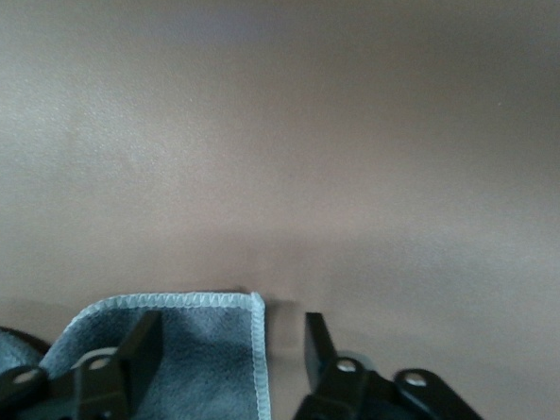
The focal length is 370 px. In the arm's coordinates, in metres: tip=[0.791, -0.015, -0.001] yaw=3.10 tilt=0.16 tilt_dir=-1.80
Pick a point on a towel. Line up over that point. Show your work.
Towel: at (211, 378)
Spot straight below the gripper: (236, 329)
Offset right in the image ≈ -0.010 m
Offset up in the image ≈ -0.018 m
Image right, in the arm's axes = (cos(yaw), sin(yaw)) = (cos(3.10), sin(3.10)) = (-0.999, 0.042)
Image up, in the arm's axes = (-sin(yaw), cos(yaw)) = (-0.042, -0.999)
Move = offset right × image right + offset up × image up = -0.010 × (-0.999, 0.042) + (-0.018) × (-0.042, -0.999) = (0.011, 0.018) m
New position = tip + move = (0.791, -0.015) + (0.011, 0.018) = (0.802, 0.003) m
Length of the move = √(0.011² + 0.018²) = 0.021 m
Lined up already (within 0.02 m)? 0.021 ≥ 0.02, so no
